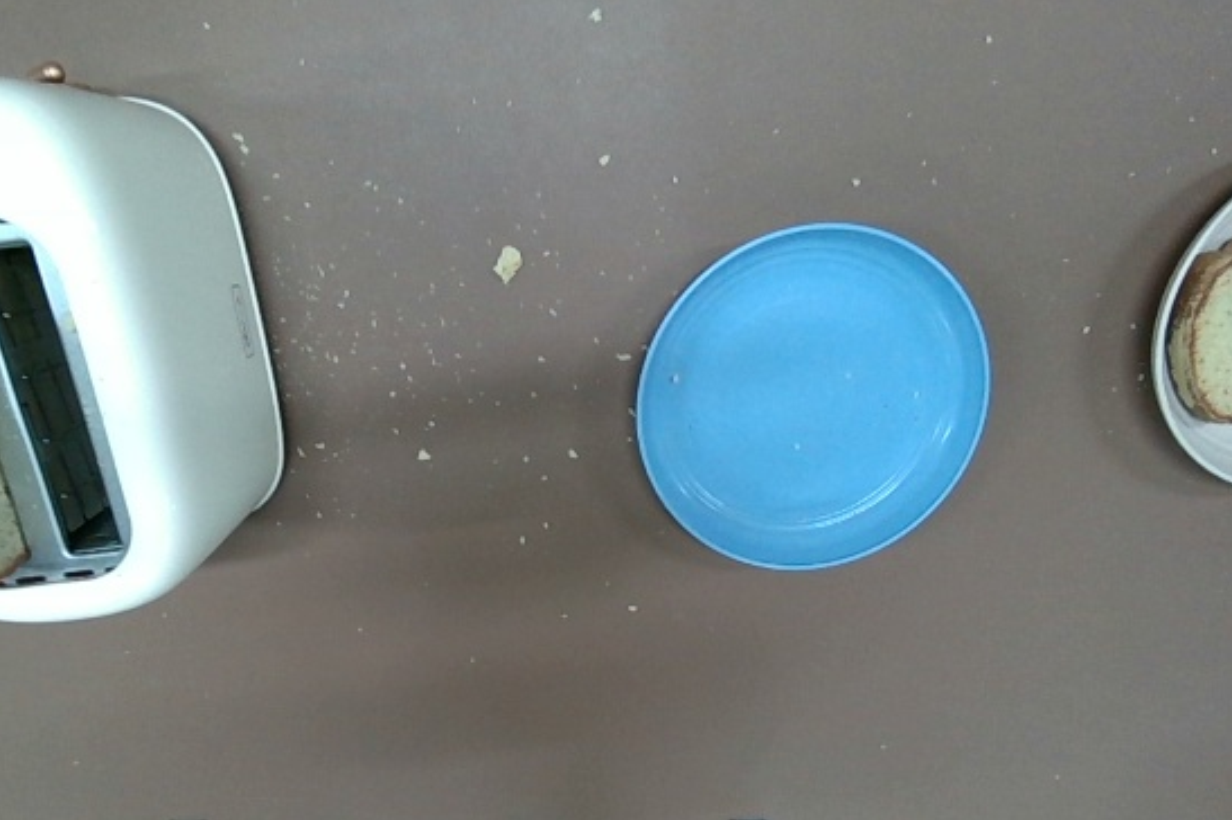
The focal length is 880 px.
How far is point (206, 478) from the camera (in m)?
0.393
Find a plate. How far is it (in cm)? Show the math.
Location: (814, 399)
Edges: (638, 396), (987, 396)
Size in pixels = 987 - 638 = 349 px
Actual size ≈ 19.7 cm
Depth = focal length · actual size / size in pixels = 880 · 19.7 / 349 = 49.7 cm
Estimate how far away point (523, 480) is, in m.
0.529
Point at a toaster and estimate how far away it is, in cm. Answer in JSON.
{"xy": [66, 217], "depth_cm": 32.7}
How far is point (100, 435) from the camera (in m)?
0.354
